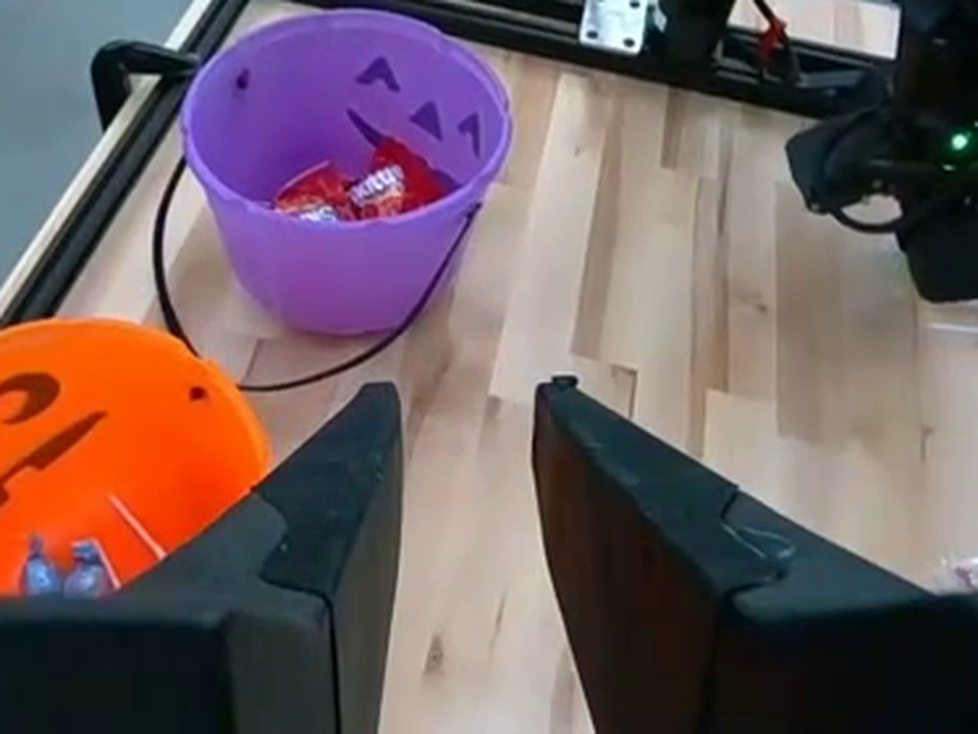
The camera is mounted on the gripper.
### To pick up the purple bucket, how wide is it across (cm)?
Approx. 16.7 cm

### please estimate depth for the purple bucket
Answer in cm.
Approx. 54.6 cm

